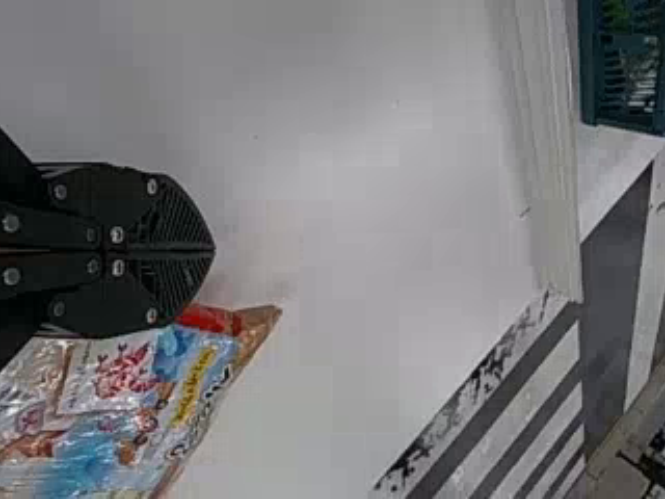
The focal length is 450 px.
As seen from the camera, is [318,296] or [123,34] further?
[318,296]

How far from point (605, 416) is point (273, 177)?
5679mm

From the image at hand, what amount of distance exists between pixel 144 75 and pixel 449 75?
0.625 ft

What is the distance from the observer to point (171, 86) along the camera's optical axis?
0.647 feet

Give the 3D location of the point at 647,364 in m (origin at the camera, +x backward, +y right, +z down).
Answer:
(-5.043, 3.627, 1.331)

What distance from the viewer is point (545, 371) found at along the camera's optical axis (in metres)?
2.937

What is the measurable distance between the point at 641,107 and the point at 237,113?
1.164ft

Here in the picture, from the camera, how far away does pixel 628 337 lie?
3984mm

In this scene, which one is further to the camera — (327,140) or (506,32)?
(506,32)

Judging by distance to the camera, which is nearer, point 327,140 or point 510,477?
point 327,140

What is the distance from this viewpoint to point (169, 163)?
0.208 m

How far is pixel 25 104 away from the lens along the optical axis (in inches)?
6.69

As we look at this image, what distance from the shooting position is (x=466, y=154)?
1.095ft

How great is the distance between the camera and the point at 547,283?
49.7 centimetres

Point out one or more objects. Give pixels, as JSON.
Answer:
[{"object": "snack bag", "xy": [109, 414]}]

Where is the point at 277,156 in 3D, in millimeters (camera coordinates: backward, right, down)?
(-241, -29, -49)

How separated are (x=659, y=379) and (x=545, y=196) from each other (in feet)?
21.377

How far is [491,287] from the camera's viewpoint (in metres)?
0.437
